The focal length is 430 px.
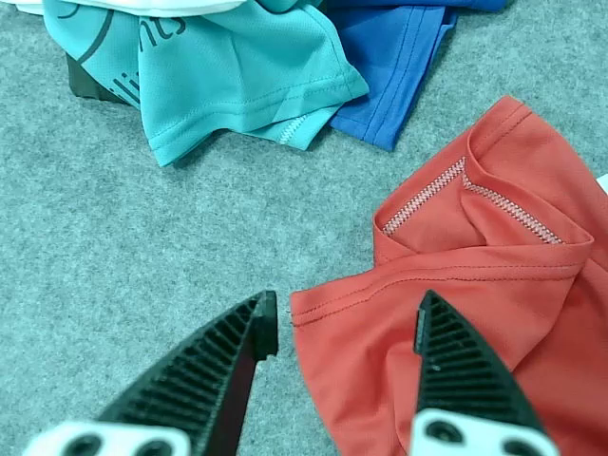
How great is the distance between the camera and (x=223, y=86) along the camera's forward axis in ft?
0.790

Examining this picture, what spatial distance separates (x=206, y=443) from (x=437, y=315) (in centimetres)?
6.7

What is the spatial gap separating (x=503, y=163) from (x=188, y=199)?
0.593 ft

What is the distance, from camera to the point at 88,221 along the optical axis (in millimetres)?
269

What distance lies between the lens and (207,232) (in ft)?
0.859

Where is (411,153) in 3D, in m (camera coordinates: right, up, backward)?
(0.070, 0.042, -0.258)

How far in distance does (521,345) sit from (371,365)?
6.5 centimetres

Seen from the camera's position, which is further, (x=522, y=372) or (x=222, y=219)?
(x=222, y=219)

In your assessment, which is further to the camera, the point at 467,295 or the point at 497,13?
the point at 497,13

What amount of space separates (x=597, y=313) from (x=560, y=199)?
0.189 feet

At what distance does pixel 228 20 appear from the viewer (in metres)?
0.215

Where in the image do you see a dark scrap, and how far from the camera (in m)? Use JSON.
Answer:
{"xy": [85, 80], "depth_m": 0.261}

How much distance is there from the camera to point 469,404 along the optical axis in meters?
0.082

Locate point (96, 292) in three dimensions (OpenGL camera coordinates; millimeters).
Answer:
(-119, -41, -262)

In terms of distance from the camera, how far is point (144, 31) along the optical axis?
0.216m

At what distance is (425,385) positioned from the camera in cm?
8.8

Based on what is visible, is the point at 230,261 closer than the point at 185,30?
No

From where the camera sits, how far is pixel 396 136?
25.6 centimetres
